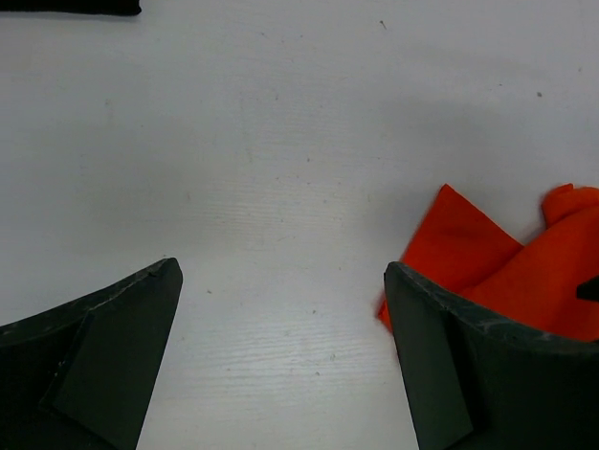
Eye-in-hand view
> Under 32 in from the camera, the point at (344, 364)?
Yes.
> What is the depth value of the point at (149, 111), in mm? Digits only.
309
